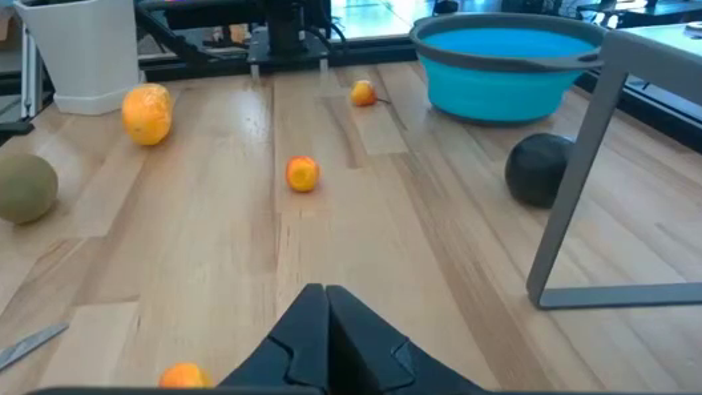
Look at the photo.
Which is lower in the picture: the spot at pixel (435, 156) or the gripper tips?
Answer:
the gripper tips
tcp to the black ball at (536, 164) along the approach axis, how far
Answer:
22.4 cm
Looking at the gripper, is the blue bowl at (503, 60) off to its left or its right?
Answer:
right
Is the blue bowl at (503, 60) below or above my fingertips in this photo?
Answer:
above
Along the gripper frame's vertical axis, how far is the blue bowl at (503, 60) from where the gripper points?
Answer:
6.1 cm up
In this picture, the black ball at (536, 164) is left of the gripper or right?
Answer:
right
